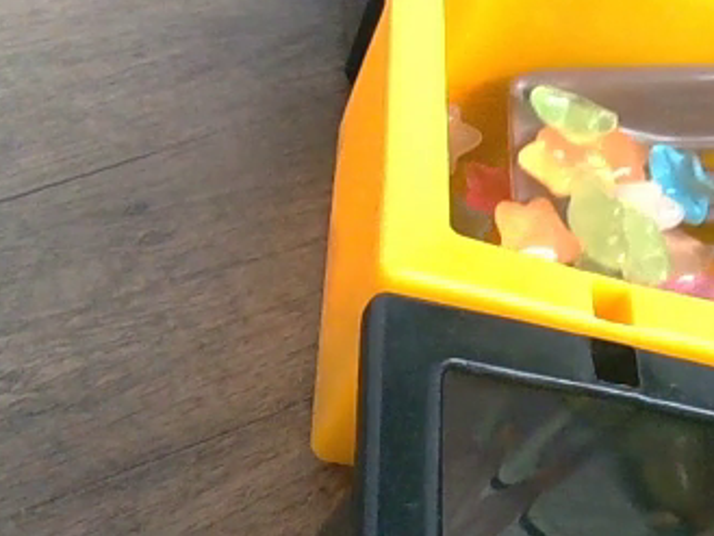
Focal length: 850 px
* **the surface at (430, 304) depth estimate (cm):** 11.0
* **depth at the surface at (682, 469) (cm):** 12.7
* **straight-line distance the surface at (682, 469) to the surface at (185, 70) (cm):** 17.3
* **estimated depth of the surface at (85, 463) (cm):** 16.7
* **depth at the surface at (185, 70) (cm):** 24.2
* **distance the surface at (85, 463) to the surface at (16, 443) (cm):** 1.4
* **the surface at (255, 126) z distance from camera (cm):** 23.7
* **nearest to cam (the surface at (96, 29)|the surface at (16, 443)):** surface at (16, 443)
